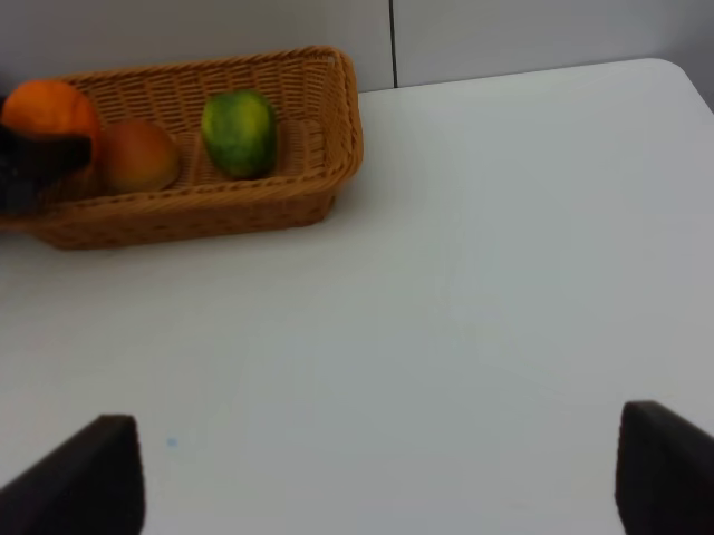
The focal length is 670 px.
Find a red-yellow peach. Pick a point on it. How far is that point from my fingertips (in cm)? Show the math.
Where the fingertips would meet: at (381, 444), depth ≈ 12.0 cm
Red-yellow peach: at (140, 154), depth ≈ 54.6 cm
Ahead = object depth − fingertip depth = 54.6 − 12.0 = 42.6 cm
Right of the fingertips ≈ -17.8 cm
Down from the fingertips ≈ -12.6 cm
Straight-line distance = √(ahead² + right² + down²) = √(42.6² + (-17.8)² + (-12.6)²) = 47.9 cm
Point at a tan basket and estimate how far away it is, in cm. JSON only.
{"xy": [325, 124], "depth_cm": 61.3}
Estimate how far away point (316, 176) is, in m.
0.491
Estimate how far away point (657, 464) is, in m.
0.104
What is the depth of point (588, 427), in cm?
40.4
